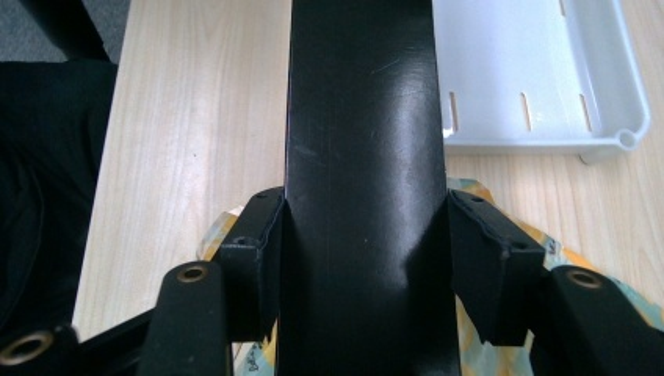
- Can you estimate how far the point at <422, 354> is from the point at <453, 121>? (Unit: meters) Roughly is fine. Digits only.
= 0.23
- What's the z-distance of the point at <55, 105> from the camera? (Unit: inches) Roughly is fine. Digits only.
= 12
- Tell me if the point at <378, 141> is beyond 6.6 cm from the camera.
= Yes
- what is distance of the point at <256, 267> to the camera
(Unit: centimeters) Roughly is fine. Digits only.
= 7
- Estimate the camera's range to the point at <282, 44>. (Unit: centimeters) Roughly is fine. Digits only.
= 29
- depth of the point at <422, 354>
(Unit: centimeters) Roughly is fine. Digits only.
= 8
